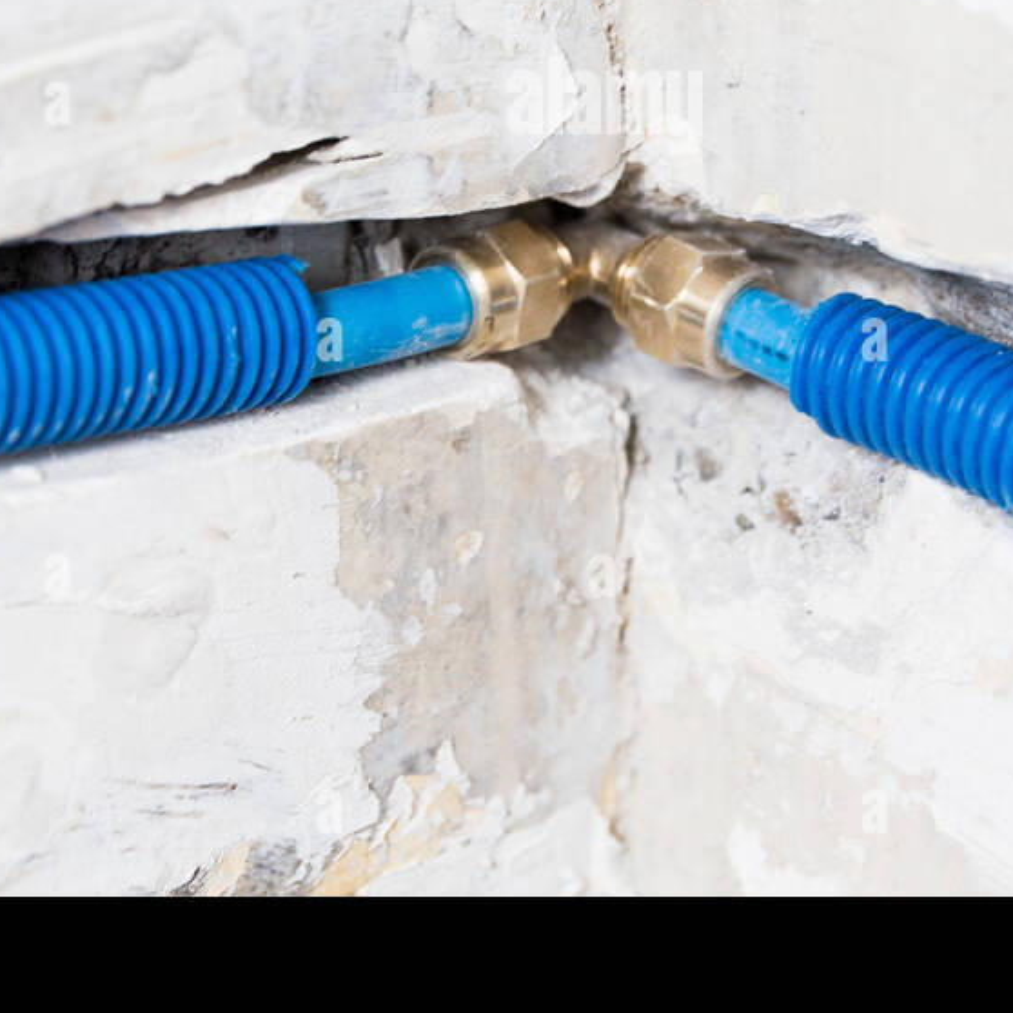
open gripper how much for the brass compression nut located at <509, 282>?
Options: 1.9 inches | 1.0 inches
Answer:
1.0 inches
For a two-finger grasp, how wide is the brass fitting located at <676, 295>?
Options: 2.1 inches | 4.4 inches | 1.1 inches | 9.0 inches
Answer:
1.1 inches
